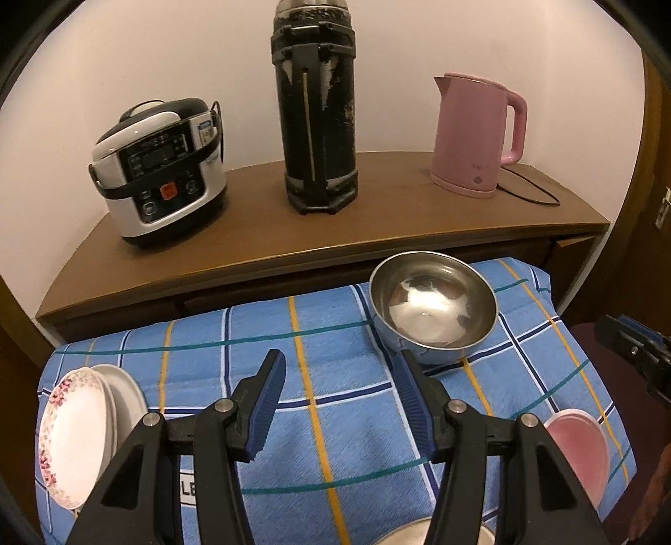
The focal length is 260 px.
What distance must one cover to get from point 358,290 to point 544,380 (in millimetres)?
252

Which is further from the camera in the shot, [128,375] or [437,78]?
[437,78]

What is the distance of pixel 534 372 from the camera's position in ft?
0.708

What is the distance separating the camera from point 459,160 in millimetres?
381

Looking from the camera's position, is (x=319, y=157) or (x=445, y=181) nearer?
(x=319, y=157)

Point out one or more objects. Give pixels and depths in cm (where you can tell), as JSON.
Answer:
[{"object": "plain plate", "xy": [405, 535]}, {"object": "checked cloth", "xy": [336, 365], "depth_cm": 24.1}]

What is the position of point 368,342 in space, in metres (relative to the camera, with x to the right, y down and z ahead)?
(0.031, 0.055, 0.259)

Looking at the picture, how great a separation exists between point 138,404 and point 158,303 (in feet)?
0.492

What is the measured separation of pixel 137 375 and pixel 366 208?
381 millimetres

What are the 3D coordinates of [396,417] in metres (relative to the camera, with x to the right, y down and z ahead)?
(0.052, 0.113, 0.202)

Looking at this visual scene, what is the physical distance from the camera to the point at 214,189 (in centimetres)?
33.4

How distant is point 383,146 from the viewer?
601 mm

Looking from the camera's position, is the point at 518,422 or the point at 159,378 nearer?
the point at 518,422

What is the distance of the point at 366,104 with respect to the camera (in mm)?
515

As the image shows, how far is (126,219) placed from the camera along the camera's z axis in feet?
0.867

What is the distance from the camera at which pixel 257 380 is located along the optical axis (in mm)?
93

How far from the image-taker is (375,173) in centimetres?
47.9

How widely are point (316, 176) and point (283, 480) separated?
0.337m
